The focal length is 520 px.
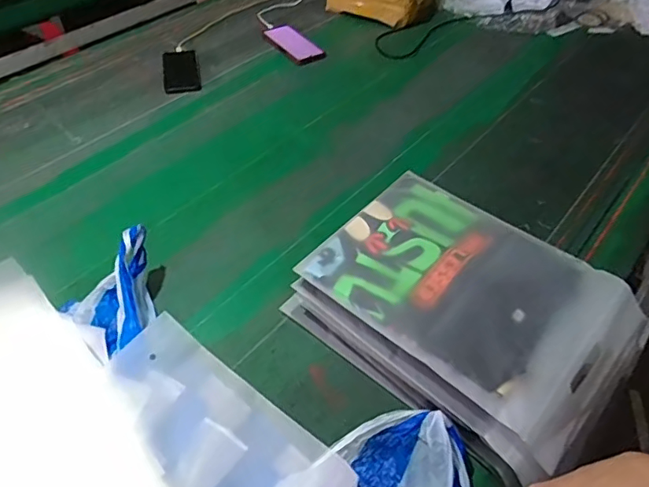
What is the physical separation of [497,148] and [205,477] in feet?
2.339

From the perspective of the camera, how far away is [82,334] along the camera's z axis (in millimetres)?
678

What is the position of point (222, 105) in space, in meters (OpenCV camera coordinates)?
(-0.203, -0.274, 1.018)

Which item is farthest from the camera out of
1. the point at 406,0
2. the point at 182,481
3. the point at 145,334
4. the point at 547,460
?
the point at 406,0

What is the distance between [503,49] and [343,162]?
55.5 centimetres

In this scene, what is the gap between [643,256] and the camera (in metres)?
0.827

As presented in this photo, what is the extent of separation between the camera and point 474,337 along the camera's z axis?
585mm

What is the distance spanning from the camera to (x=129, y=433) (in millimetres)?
603

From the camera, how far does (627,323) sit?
24.08 inches

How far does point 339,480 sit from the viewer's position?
1.800 feet

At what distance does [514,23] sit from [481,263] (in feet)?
2.975

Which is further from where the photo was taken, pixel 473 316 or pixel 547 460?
pixel 473 316

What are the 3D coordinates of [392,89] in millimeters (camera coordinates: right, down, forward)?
(139, -316, 1054)

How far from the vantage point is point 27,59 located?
3.850 feet

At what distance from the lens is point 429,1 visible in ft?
4.456

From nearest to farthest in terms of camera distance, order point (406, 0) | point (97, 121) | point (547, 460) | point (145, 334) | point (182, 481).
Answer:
point (547, 460), point (182, 481), point (145, 334), point (97, 121), point (406, 0)

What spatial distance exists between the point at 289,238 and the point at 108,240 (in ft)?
0.945

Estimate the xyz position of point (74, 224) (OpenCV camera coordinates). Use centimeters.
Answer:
(-40.7, -3.1, 84.1)

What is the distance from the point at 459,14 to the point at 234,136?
0.755 meters

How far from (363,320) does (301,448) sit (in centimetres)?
16.1

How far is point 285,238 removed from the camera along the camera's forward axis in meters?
0.827

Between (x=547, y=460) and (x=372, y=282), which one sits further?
(x=372, y=282)

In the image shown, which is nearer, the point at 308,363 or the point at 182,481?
the point at 182,481
